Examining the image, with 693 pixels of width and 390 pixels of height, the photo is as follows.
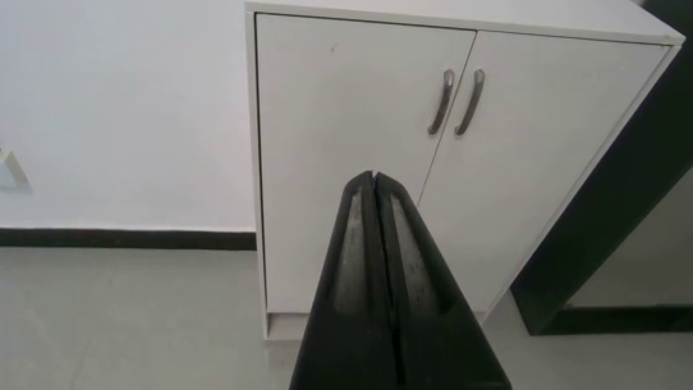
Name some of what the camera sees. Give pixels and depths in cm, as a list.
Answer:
- cabinet (445, 148): 66.5 cm

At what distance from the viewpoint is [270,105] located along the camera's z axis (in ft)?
1.84

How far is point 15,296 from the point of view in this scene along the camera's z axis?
109.5 cm

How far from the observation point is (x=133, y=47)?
32.70 inches

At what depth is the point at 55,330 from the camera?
104.7 cm

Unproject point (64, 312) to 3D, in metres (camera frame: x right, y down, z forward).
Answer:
(-0.745, 0.310, 1.079)

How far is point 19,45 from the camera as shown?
81.1cm

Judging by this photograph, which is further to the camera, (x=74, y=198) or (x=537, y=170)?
(x=74, y=198)

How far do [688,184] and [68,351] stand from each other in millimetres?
1418

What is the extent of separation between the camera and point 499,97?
610 millimetres

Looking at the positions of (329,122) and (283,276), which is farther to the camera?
(283,276)

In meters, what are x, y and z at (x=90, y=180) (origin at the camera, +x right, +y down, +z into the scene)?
(-0.656, -0.036, 1.055)

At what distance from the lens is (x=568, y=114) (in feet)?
2.12

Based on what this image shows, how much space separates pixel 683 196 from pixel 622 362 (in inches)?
24.39

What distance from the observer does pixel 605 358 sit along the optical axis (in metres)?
1.19

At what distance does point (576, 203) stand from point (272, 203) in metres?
0.76

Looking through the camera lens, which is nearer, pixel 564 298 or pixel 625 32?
pixel 625 32

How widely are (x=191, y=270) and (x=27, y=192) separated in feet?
1.51
